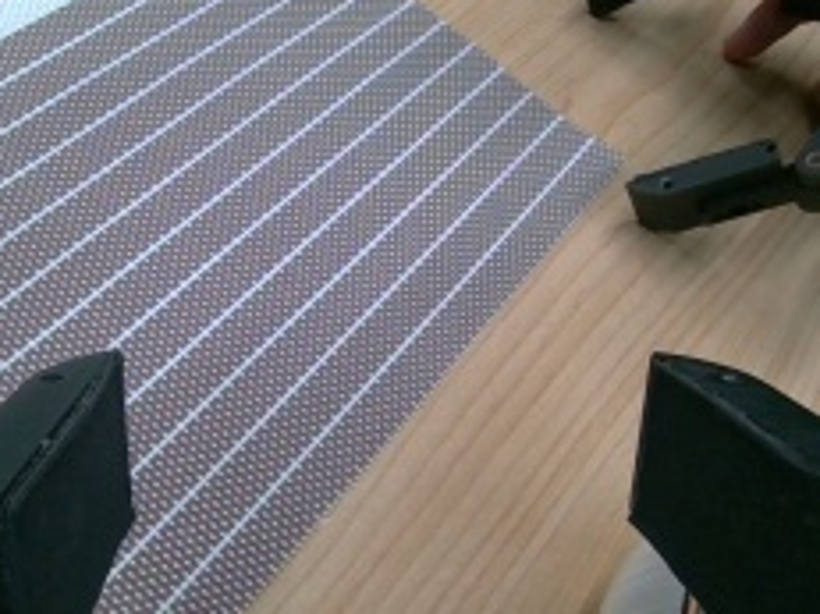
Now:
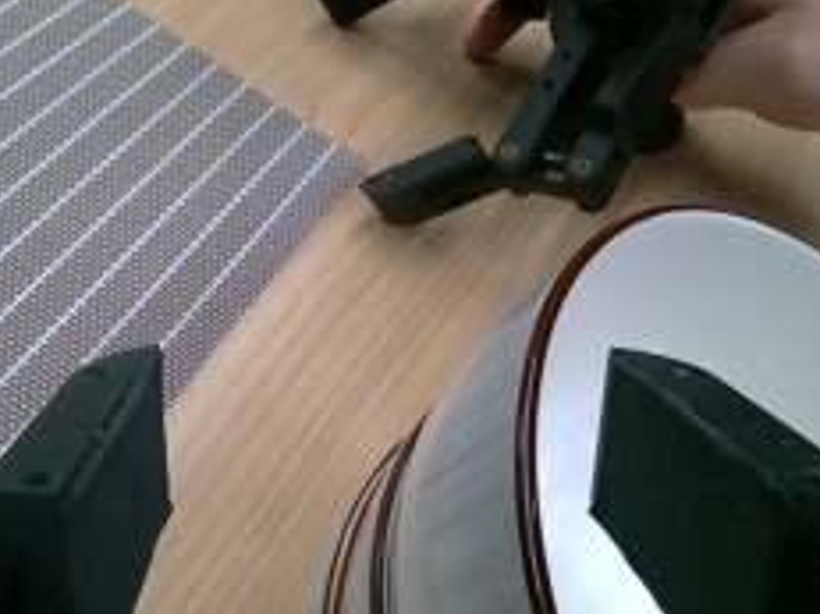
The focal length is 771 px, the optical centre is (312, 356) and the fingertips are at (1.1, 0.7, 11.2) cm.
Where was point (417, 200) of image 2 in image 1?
[690, 206]
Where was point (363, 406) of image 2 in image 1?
[617, 421]
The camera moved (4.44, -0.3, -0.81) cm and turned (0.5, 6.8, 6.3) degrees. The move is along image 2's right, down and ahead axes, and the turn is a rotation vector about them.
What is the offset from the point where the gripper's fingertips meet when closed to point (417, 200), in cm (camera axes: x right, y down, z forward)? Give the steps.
Same point in image 1: (690, 206)
Lens distortion: small
Without the rotation = (690, 206) rotated by (-0.5, -6.8, -6.3) degrees = (565, 186)
Parallax in x = 565 - 417 = 148 px
Pixels from centre = 565 - 312 = 253 px
Depth = (focal length * move right - pixels from centre * move ahead) / parallax = (771 * 4.44 - 253 * (-0.81)) / 148 = (3423.24 - (-204.93)) / 148 = 3628.17 / 148 = 24.5 cm
Right of the camera = (x - centre x) * depth / focal length = (417 - 312) * 24.5 / 771 = 3.3 cm
Down from the camera = (y - centre y) * depth / focal length = (200 - 356) * 24.5 / 771 = -5.0 cm
From the fingertips = (right, down, depth) - fingertips = (3.3, -5.0, 24.5) - (1.1, 0.7, 11.2) = (2.2, -5.7, 13.3) cm
Would closing now pinch that exact spot? no
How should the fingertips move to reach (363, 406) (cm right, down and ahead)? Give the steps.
Same point in image 1: (617, 421)
Lens distortion: small
Without the rotation = (617, 421) rotated by (-0.5, -6.8, -6.3) degrees = (521, 397)
Parallax in x = 521 - 363 = 158 px
Pixels from centre = 521 - 312 = 209 px
Depth = (focal length * move right - pixels from centre * move ahead) / parallax = (771 * 4.44 - 209 * (-0.81)) / 158 = (3423.24 - (-169.29)) / 158 = 3592.53 / 158 = 22.7 cm
Right of the camera = (x - centre x) * depth / focal length = (363 - 312) * 22.7 / 771 = 1.5 cm
Down from the camera = (y - centre y) * depth / focal length = (406 - 356) * 22.7 / 771 = 1.5 cm
From the fingertips = (right, down, depth) - fingertips = (1.5, 1.5, 22.7) - (1.1, 0.7, 11.2) = (0.4, 0.8, 11.5) cm
Would closing now pinch that exact spot? no
